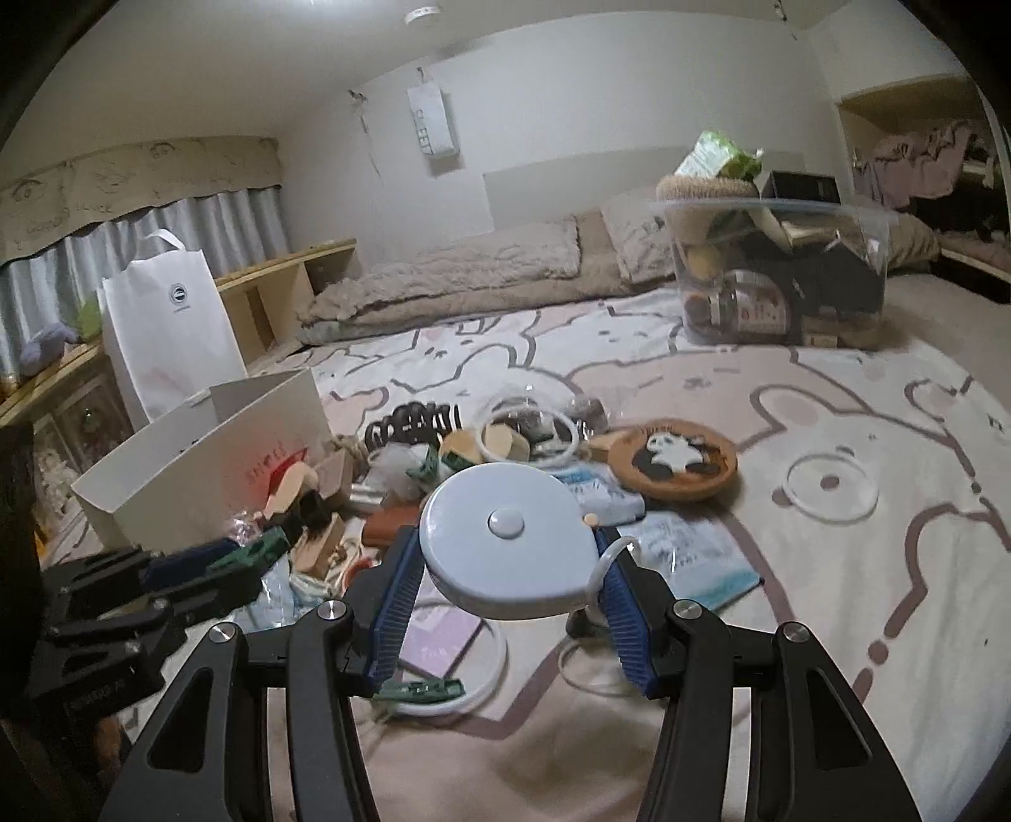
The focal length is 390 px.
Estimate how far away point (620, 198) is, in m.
0.965
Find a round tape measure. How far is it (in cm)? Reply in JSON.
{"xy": [505, 543], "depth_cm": 10.8}
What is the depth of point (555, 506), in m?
0.118
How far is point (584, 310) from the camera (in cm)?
72.6
